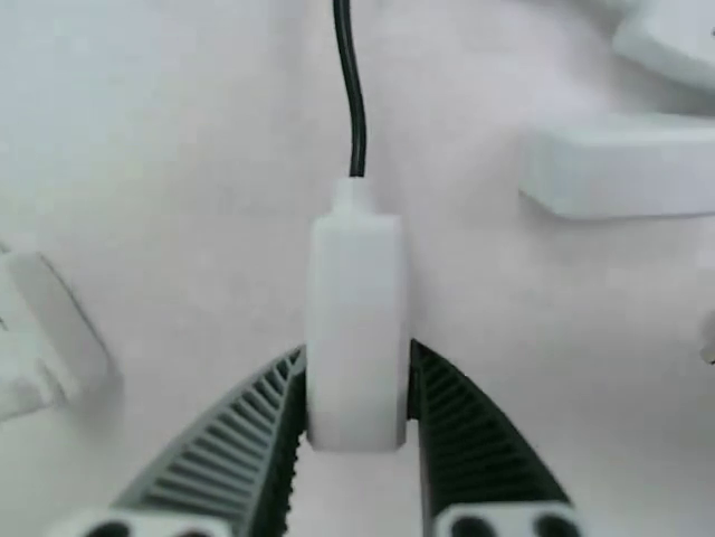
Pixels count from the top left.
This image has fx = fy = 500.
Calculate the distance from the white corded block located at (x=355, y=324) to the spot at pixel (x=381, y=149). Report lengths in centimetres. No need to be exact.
about 6 centimetres
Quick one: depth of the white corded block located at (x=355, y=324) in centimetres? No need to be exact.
about 11 centimetres
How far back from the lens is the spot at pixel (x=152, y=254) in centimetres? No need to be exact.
about 17 centimetres
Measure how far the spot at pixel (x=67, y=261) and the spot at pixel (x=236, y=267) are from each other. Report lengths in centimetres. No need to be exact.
about 6 centimetres
